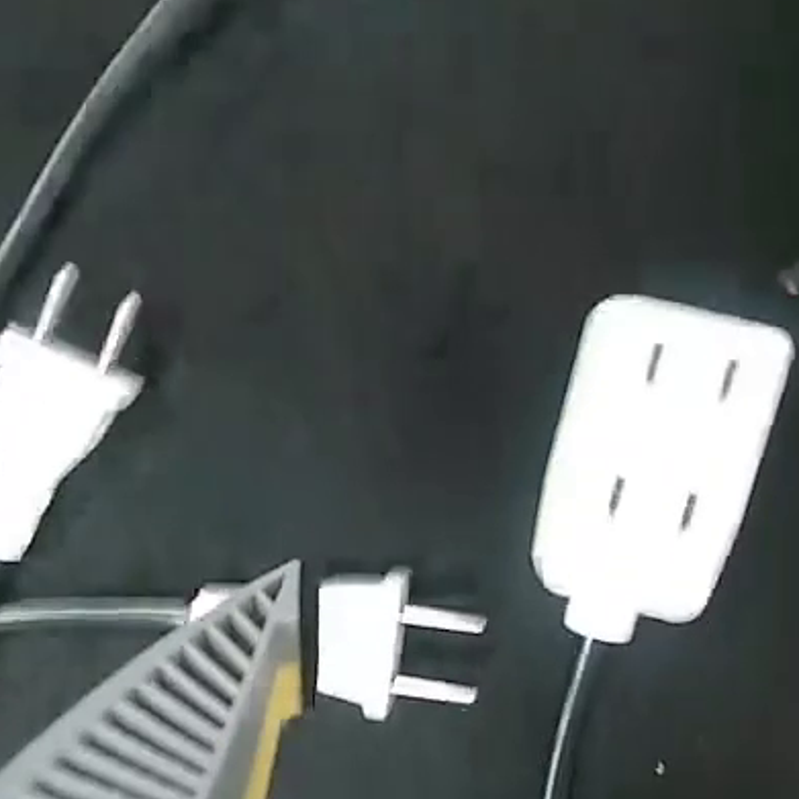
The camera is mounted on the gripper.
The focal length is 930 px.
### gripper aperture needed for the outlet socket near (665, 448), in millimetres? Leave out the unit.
31

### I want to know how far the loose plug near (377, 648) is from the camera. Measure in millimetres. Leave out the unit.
162

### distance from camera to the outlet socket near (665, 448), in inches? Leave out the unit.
5.7

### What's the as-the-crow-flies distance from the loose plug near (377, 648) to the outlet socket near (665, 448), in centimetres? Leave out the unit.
5.9

